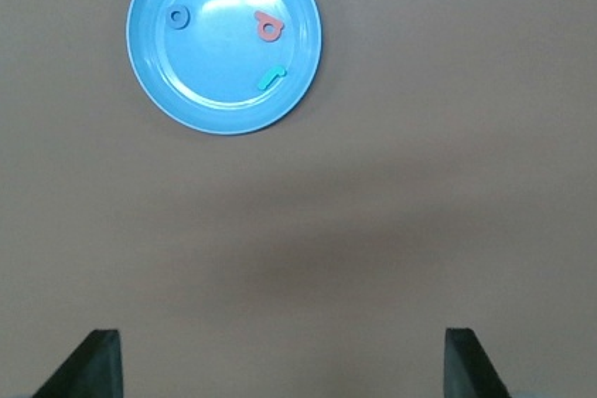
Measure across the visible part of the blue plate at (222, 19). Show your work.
True span ≈ 19.5 cm
Opposite edges: (128, 35), (320, 35)
Span in pixels = 320 - 128 = 192 px
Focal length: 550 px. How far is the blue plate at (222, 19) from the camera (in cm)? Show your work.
Depth = focal length × true span / span in pixels = 550 × 19.5 / 192 = 55.9 cm
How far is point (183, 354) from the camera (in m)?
0.64
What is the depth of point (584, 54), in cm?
57.6
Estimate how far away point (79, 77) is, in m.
0.59
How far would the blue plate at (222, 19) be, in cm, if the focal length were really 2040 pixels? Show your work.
Depth = focal length × true span / span in pixels = 2040 × 19.5 / 192 = 207.2 cm
